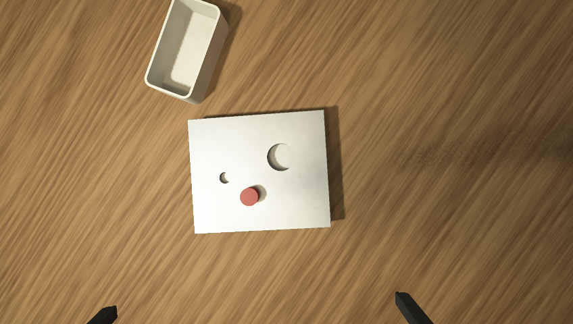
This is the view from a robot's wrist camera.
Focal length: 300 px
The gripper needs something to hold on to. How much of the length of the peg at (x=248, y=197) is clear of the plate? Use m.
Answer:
0.013
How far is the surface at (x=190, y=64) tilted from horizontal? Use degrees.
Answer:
0
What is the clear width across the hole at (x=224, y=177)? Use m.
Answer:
0.012
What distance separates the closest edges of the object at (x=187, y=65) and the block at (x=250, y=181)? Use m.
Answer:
0.020
